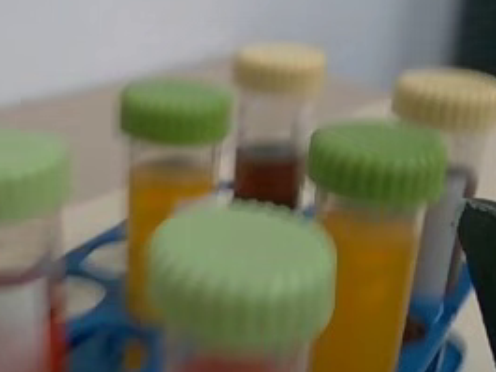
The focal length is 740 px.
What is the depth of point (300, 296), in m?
0.123
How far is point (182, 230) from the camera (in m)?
0.141
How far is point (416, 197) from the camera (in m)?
0.173
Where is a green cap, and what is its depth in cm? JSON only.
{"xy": [242, 271], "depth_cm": 12.5}
